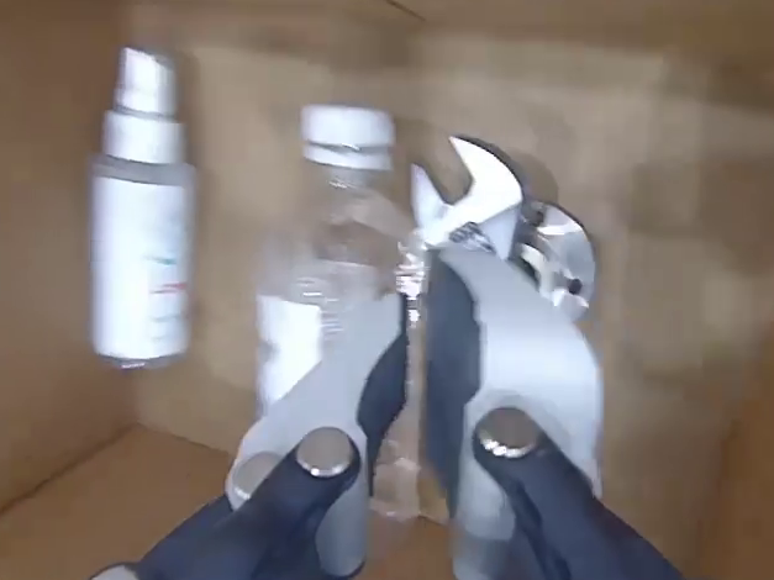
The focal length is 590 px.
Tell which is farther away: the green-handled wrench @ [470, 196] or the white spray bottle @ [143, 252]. The white spray bottle
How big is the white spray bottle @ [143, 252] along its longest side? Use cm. 13.9 centimeters
